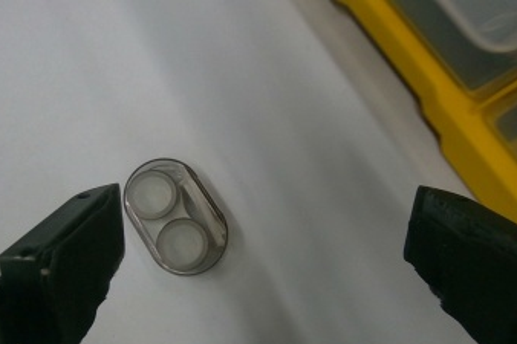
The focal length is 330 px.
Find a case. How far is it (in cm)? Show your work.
Position in the image: (178, 214)
Edge pixels: (142, 239), (209, 194)
Apparent size = √((209 − 142)² + (239 − 194)²) = 81 px
True size ≈ 4.1 cm
Distance from the camera = focal length × true size ÷ apparent size = 330 × 4.1 ÷ 81 = 16.7 cm
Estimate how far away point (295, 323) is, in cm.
17.2
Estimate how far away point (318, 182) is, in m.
0.192
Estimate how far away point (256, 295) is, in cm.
17.5
